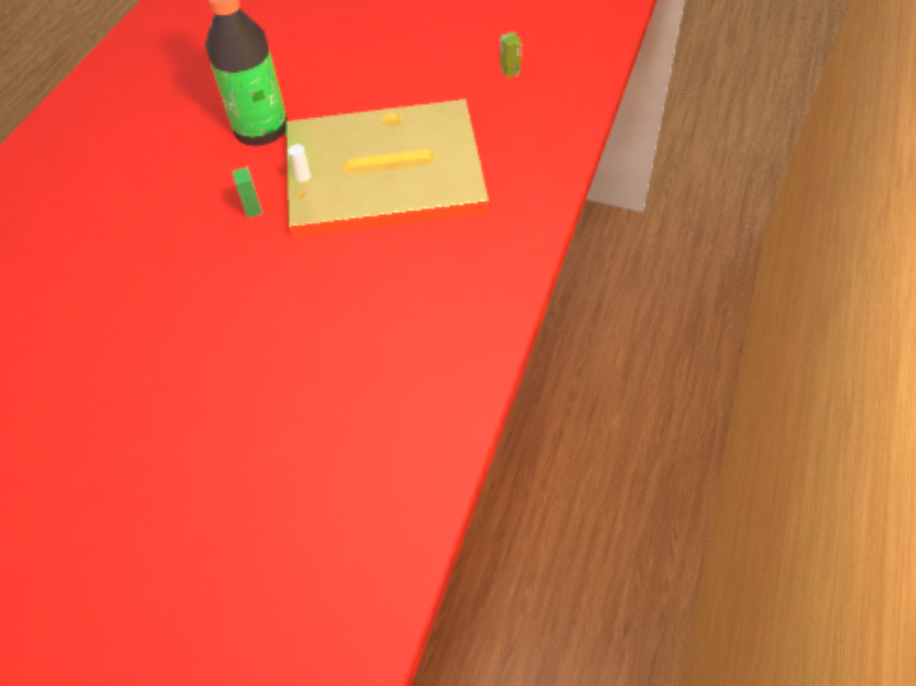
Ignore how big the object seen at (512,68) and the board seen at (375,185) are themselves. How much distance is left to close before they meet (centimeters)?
8 cm
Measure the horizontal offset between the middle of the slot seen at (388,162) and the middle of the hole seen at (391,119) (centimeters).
7 cm
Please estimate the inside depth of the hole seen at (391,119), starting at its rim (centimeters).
1 cm
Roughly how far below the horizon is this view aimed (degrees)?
56 degrees
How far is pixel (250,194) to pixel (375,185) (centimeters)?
13 cm
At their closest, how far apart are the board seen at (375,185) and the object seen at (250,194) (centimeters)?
3 cm
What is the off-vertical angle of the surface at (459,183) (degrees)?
90 degrees
